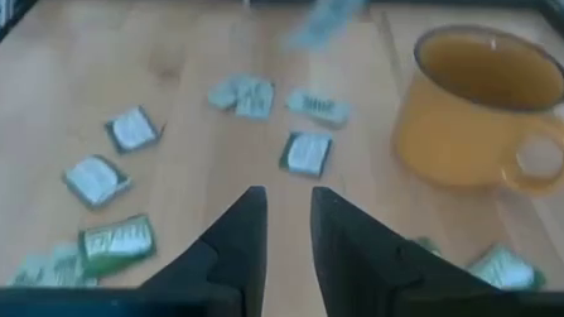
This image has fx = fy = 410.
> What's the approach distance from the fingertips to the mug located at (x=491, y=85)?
approximately 25.0 centimeters
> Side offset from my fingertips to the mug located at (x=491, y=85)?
right by 19.8 centimeters
